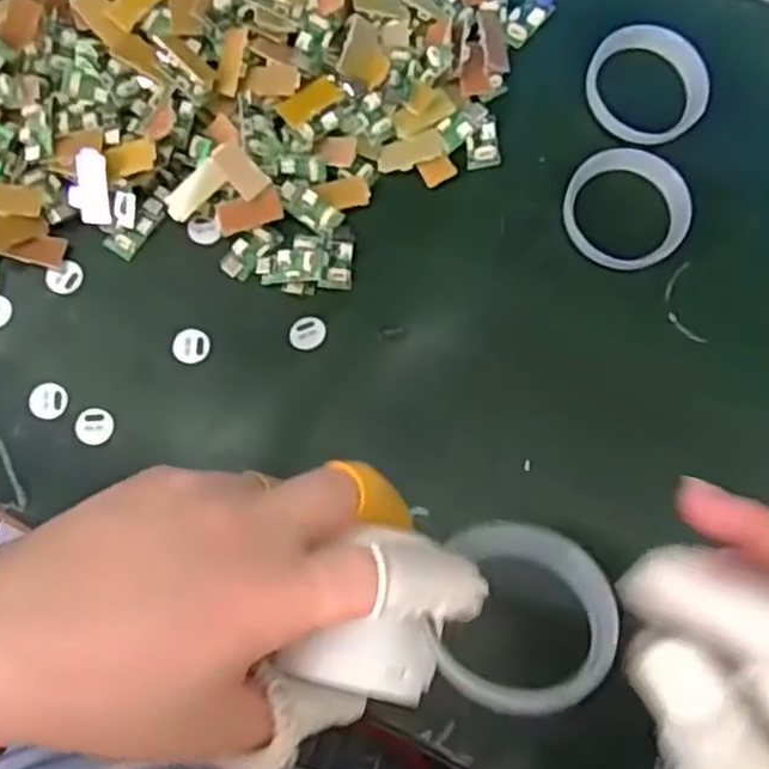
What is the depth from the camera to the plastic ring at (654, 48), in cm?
39.6
